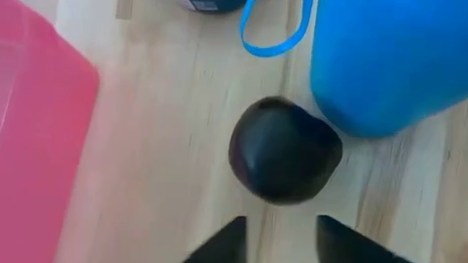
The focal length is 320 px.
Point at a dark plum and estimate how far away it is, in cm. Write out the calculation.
Pixel: (286, 145)
Endpoints: (236, 125), (326, 180)
Size in pixels = √((326 − 236)² + (180 − 125)²) = 105 px
Real size ≈ 5.2 cm
Depth = focal length × real size ÷ size in pixels = 320 × 5.2 ÷ 105 = 15.8 cm
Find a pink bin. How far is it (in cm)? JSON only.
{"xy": [19, 83], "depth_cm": 15.0}
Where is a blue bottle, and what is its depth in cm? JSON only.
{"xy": [415, 48], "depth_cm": 7.8}
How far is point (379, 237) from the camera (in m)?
0.188
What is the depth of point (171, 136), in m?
0.206
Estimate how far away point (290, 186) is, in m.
0.150
